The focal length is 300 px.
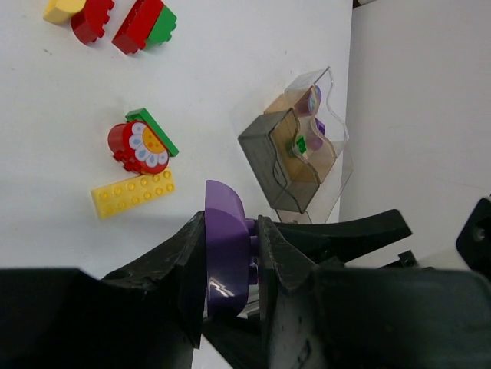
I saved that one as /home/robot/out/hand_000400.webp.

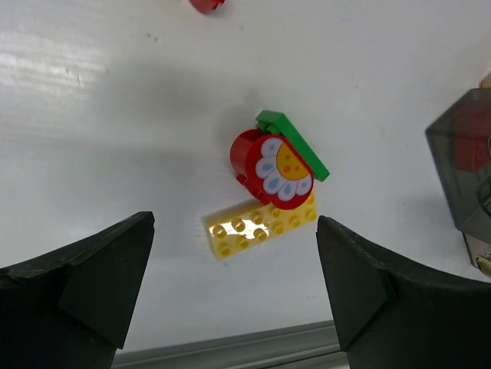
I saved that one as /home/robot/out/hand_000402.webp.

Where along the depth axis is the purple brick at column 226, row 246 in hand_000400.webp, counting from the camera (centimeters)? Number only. 13.1
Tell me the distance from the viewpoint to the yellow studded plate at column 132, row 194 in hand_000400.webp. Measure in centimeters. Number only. 33.3
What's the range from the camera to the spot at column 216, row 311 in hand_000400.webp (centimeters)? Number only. 13.8
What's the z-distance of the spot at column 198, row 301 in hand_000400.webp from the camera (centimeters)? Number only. 10.9
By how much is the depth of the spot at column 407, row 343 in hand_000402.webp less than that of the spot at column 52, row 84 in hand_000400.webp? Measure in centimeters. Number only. 21.1
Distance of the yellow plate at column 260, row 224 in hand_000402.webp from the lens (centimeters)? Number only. 24.7
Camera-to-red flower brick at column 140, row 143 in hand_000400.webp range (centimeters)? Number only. 31.4
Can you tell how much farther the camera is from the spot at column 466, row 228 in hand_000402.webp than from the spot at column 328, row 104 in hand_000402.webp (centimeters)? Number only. 10.0
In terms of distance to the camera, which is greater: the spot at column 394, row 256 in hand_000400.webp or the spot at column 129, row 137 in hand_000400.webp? spot at column 394, row 256 in hand_000400.webp
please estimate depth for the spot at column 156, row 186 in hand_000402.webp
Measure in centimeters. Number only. 21.5
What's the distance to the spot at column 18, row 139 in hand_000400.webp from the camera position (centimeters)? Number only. 26.0
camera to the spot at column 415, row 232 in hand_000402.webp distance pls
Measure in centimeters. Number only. 33.9
